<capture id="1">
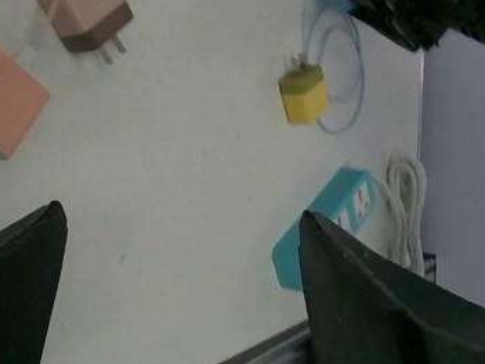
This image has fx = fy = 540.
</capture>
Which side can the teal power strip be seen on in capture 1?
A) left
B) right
B)
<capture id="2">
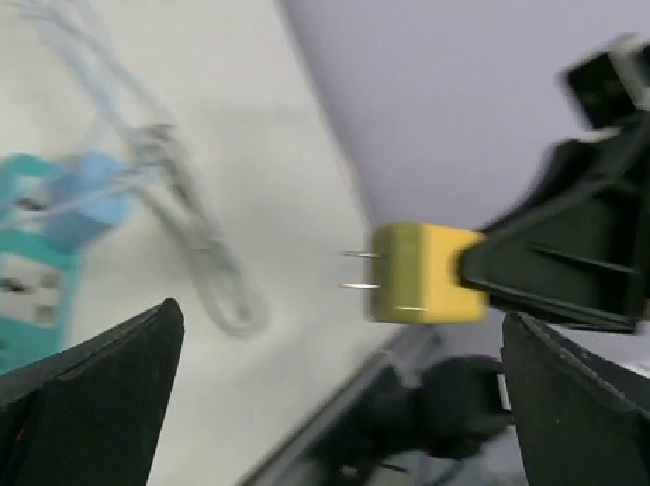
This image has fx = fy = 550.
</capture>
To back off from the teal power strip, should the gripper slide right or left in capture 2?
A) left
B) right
B)
